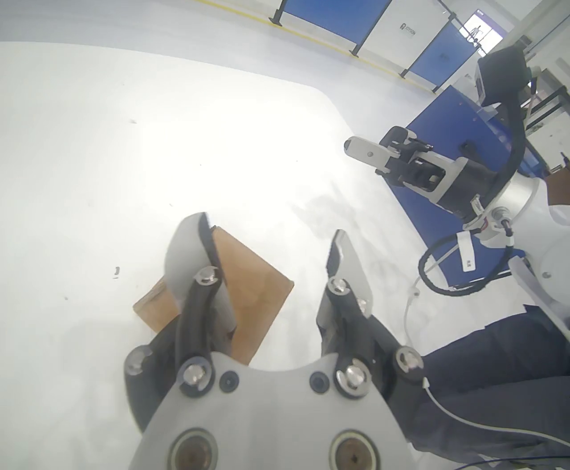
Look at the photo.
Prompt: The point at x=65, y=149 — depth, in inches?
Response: I'd say 8.9 in.

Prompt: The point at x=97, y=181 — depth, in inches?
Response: I'd say 8.9 in.

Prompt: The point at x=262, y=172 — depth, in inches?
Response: I'd say 13.3 in.

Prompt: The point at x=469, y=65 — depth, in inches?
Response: I'd say 142.2 in.

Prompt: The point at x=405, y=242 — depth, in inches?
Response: I'd say 16.3 in.

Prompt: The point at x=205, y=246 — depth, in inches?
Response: I'd say 4.0 in.

